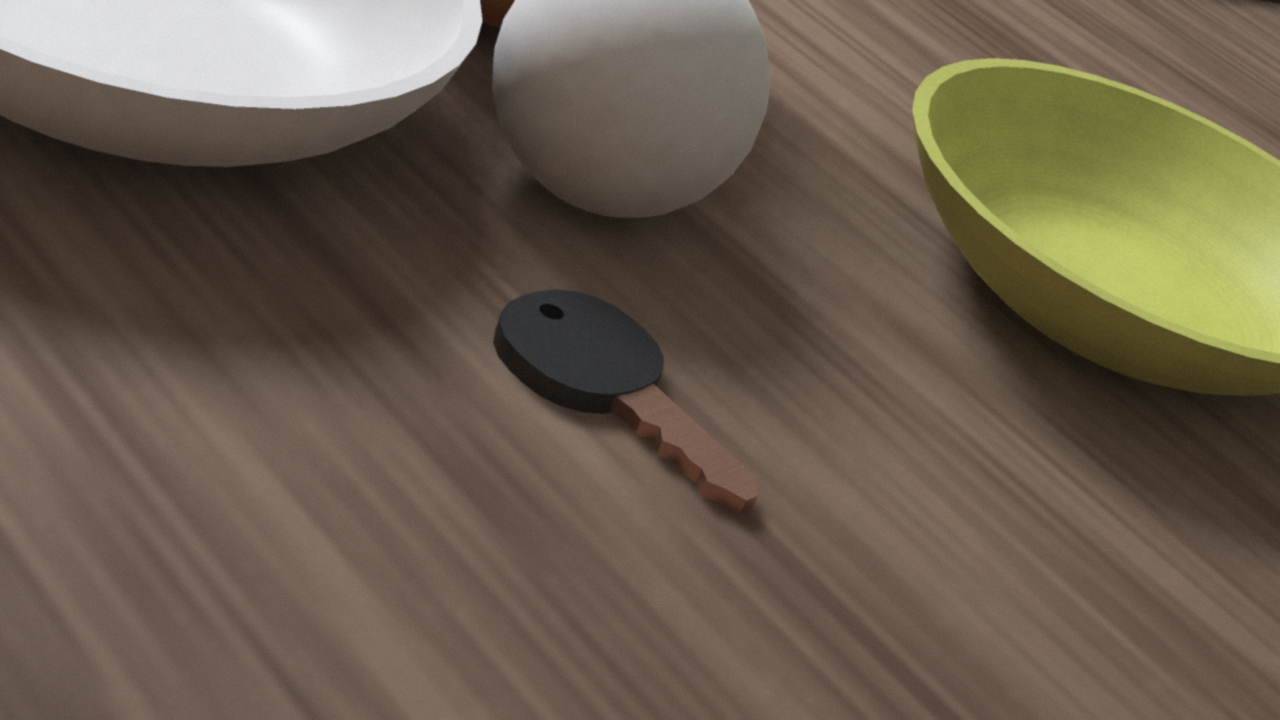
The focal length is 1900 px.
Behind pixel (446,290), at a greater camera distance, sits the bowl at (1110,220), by 0.088 m.
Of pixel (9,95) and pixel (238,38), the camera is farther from pixel (238,38).
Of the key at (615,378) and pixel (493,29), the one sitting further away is pixel (493,29).
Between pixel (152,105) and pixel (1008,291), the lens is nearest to pixel (152,105).
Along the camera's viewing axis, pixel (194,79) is 0.307 m out.
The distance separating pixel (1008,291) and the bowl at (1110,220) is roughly 0.064 m.
